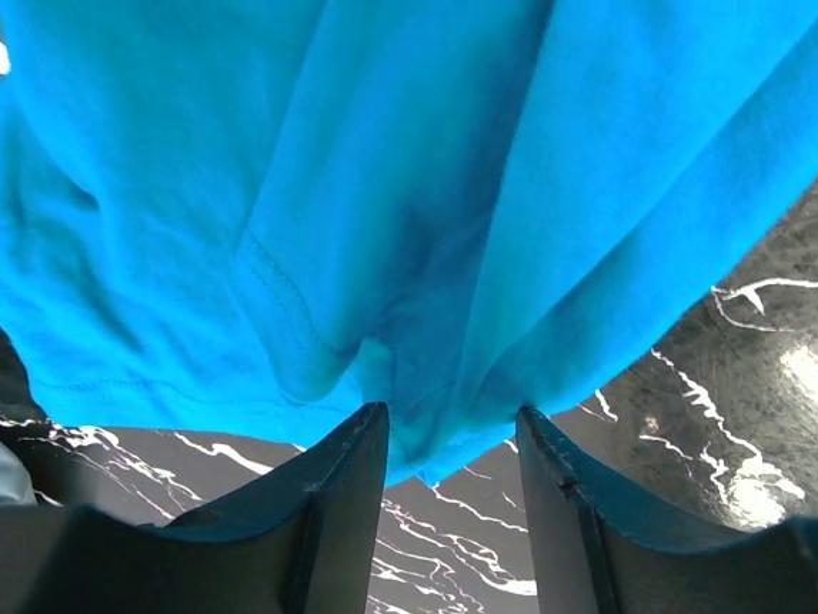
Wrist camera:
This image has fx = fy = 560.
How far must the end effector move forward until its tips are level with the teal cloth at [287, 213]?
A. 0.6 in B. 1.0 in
B.
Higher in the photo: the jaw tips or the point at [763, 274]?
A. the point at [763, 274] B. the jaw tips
A.
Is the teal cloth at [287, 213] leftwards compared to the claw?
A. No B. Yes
B.
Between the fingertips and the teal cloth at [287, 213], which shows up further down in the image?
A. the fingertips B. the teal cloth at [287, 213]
A.
